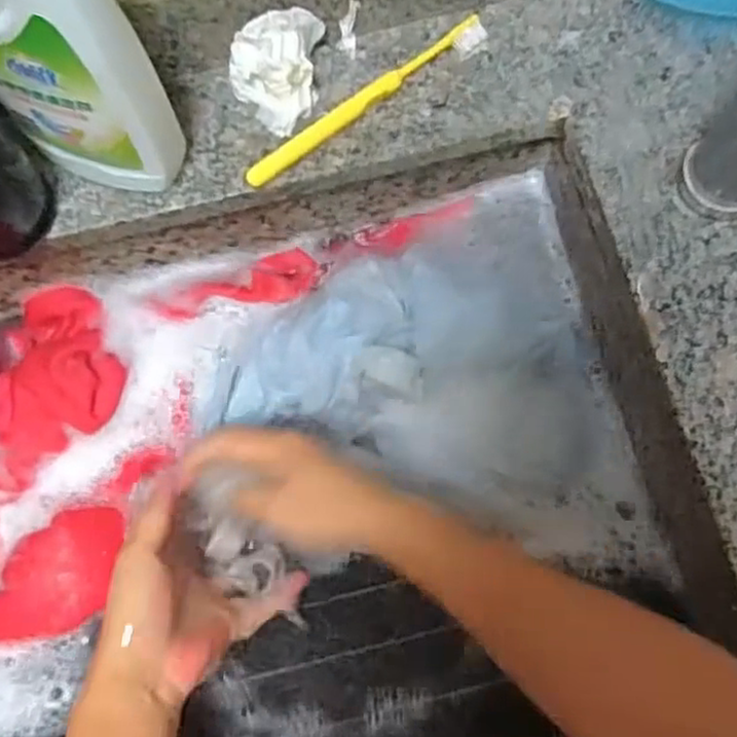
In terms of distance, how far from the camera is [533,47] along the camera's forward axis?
0.462 meters

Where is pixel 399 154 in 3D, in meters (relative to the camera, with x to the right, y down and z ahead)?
(0.019, -0.131, 0.446)

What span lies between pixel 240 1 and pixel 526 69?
17.8 cm

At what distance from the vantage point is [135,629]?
381mm

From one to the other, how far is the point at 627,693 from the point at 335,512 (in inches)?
6.52

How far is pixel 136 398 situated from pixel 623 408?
33.2 centimetres

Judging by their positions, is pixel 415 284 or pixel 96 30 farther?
pixel 415 284

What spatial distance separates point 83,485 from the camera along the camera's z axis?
48.4 centimetres

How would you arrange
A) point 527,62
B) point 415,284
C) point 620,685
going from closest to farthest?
1. point 620,685
2. point 527,62
3. point 415,284

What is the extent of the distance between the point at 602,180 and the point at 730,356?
0.128 m

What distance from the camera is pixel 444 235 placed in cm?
52.0

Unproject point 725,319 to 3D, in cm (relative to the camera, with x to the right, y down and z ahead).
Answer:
(20.4, -2.8, 41.2)

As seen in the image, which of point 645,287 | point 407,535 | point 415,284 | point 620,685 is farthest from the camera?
point 415,284

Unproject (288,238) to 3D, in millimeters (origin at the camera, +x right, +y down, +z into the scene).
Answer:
(-58, -94, 528)

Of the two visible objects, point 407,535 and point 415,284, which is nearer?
point 407,535

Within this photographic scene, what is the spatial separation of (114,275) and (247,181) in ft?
0.472

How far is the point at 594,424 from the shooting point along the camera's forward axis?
488 mm

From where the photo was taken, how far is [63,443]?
0.481 m

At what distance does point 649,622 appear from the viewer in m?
0.311

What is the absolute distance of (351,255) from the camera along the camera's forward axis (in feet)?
1.764

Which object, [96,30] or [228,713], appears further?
[228,713]

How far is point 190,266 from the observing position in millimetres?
522

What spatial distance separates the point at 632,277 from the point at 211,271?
0.286m
